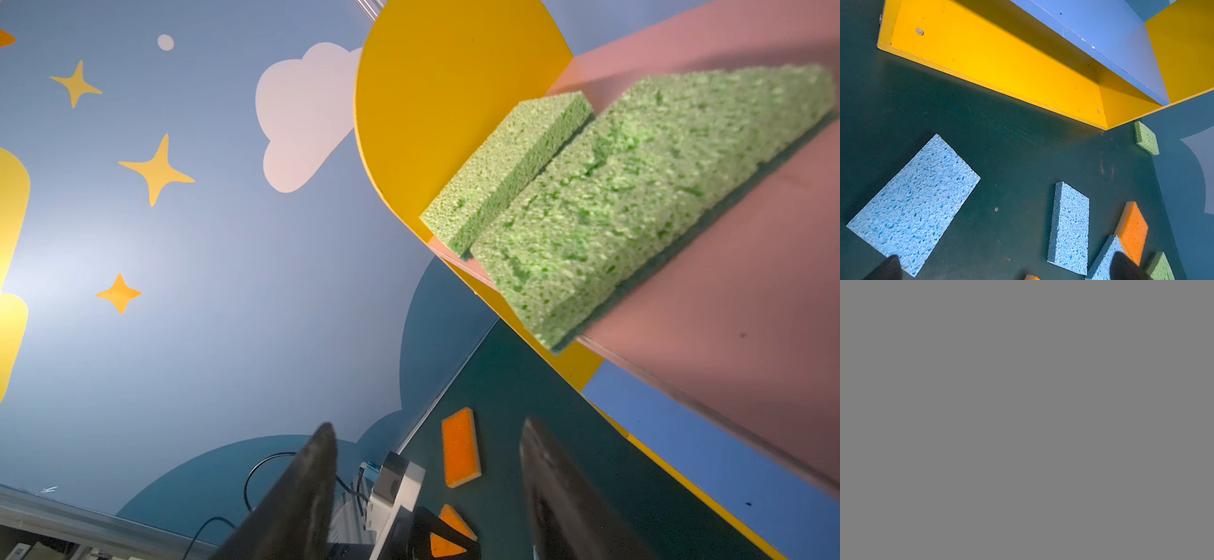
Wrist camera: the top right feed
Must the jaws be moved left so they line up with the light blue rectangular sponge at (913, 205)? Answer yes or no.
Yes

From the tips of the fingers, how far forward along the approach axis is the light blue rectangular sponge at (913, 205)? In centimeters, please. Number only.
10.1

